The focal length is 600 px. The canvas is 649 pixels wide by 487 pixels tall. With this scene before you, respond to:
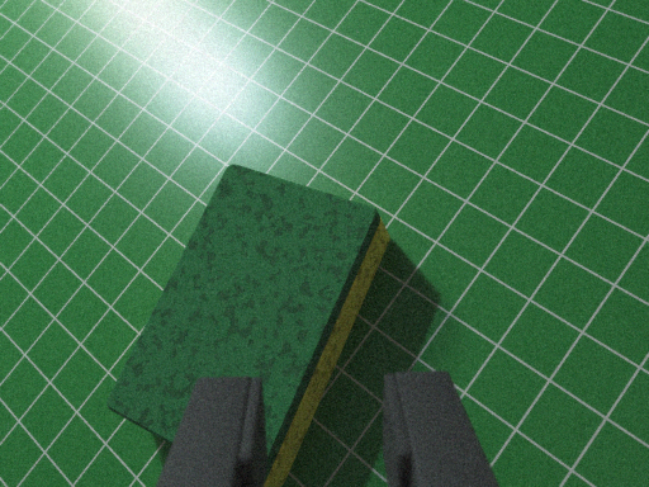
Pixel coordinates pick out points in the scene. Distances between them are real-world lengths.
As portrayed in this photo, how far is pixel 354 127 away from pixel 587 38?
95mm

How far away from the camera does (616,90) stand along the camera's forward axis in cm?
21.8

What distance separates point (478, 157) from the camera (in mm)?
224

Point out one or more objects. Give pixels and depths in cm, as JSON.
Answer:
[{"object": "sponge", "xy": [256, 307], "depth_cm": 20.0}]

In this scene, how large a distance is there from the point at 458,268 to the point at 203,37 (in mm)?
167

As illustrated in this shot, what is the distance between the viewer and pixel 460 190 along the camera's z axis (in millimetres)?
221

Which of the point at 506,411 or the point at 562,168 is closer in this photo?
the point at 506,411

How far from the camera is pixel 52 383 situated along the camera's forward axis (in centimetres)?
24.1

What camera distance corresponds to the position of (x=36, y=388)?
0.796 ft

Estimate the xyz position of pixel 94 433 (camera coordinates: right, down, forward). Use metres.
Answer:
(-0.088, 0.072, 0.228)

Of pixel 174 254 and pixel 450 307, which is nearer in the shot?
pixel 450 307

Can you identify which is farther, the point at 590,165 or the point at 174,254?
the point at 174,254

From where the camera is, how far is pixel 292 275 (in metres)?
0.201

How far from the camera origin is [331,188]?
23.7cm

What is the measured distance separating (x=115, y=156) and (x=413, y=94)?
0.137m

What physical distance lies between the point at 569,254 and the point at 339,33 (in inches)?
5.38

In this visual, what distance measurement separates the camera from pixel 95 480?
0.727 ft

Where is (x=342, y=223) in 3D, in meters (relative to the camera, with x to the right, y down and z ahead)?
(0.006, -0.007, 0.202)
